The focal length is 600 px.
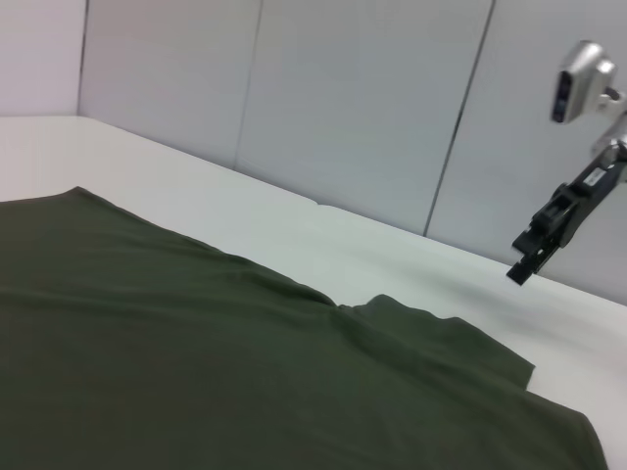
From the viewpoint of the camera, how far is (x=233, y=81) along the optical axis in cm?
103.0

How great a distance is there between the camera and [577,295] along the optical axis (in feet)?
2.668

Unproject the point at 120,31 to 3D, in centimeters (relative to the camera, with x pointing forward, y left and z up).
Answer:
(111.4, 34.5, 38.3)

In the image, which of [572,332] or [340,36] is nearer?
[572,332]

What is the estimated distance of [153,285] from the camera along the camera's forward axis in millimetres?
583

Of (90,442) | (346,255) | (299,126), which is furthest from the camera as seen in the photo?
(299,126)

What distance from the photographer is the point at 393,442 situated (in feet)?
1.405

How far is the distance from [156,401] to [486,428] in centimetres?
25.0

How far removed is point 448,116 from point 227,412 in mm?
607

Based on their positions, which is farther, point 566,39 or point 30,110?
point 30,110

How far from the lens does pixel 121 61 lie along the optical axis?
3.702 ft

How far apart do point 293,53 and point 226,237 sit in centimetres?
37.6

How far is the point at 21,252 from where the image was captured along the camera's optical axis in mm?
597

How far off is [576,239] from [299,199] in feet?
1.389

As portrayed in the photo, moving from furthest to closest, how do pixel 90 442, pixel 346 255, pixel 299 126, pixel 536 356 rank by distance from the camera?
pixel 299 126, pixel 346 255, pixel 536 356, pixel 90 442

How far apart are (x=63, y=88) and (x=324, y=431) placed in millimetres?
964

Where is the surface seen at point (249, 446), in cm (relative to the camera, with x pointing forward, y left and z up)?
(39.4, 3.8, -13.7)

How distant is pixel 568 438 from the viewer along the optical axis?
0.468 meters

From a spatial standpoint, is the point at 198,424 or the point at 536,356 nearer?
the point at 198,424

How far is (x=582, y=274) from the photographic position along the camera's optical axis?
2.779 feet

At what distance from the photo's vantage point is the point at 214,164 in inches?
42.90

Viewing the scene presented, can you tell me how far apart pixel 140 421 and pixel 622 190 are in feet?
2.265

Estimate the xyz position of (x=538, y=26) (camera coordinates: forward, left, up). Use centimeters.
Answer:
(79.8, -30.6, 28.1)
